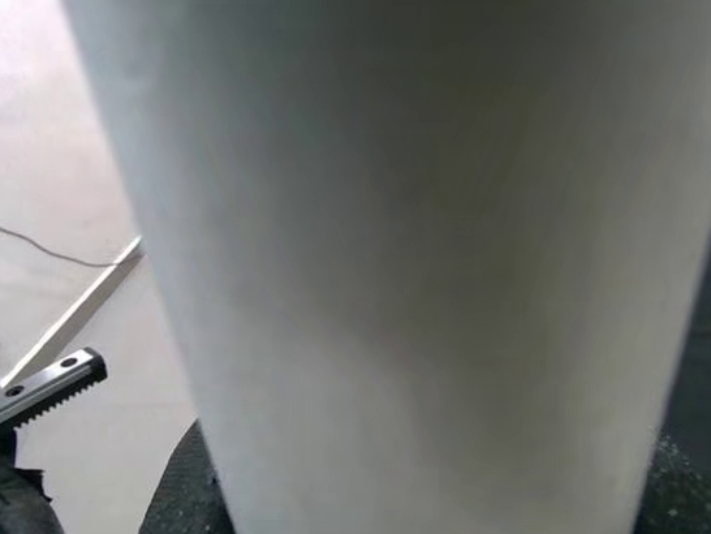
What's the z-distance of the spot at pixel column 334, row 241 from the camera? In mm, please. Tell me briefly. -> Maybe 45 mm.
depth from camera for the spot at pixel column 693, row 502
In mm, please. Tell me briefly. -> Approximately 62 mm.
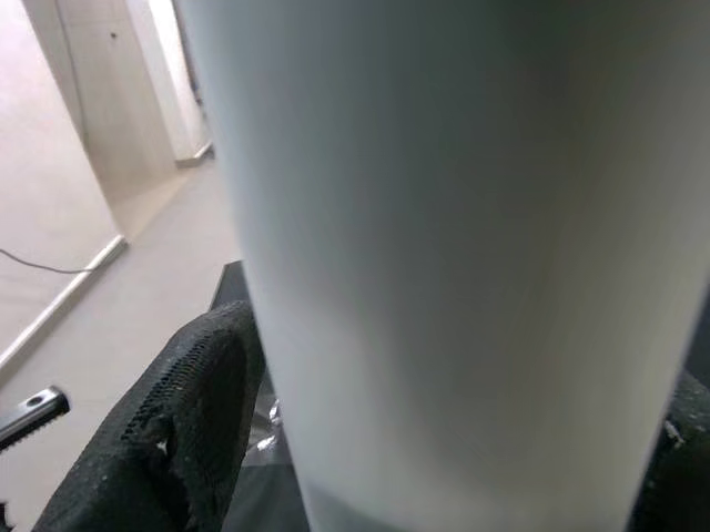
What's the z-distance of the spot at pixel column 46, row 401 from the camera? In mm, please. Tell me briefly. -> Maybe 230 mm.
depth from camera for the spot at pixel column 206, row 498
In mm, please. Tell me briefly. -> Approximately 66 mm.
